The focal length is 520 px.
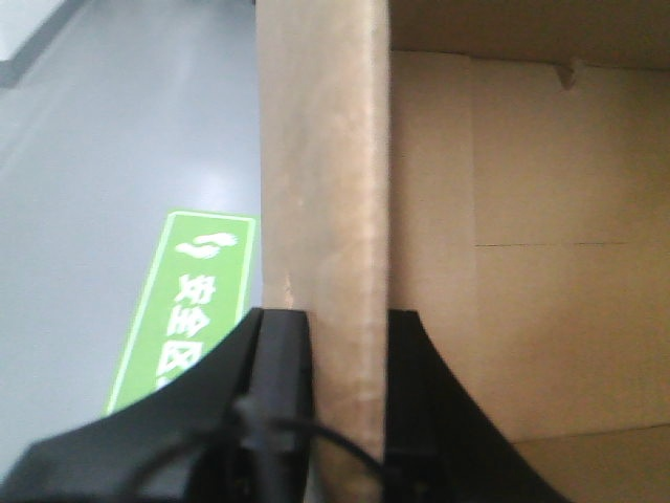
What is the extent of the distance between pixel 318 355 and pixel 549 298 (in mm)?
297

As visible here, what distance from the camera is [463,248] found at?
1.132ft

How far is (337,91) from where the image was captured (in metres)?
0.107

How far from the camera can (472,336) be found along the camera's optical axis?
1.110 feet

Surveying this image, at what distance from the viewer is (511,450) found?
0.246 feet

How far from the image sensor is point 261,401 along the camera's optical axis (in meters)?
0.089

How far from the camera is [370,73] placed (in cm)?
9.4

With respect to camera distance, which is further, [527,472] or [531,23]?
[531,23]

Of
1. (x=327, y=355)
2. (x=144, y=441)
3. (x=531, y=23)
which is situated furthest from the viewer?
(x=531, y=23)

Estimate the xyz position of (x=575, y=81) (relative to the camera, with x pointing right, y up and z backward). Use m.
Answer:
(0.182, 0.104, -0.375)

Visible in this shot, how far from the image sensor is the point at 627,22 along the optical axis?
0.317m

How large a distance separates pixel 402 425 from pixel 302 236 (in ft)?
0.189

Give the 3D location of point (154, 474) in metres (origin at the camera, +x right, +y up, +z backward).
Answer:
(-0.019, -0.028, -0.060)

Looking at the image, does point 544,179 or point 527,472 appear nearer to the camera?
point 527,472

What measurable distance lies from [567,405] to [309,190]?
30.3cm

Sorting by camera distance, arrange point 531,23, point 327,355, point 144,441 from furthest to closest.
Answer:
point 531,23 > point 327,355 > point 144,441

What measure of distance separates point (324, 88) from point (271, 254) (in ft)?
0.266

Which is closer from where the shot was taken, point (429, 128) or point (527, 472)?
point (527, 472)

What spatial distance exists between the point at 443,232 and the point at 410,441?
27.7cm

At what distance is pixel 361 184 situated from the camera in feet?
0.303

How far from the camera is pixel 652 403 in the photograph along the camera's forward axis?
0.359 meters

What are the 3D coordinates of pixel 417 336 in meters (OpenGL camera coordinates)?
(0.019, -0.022, -0.105)

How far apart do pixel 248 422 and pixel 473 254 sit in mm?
288
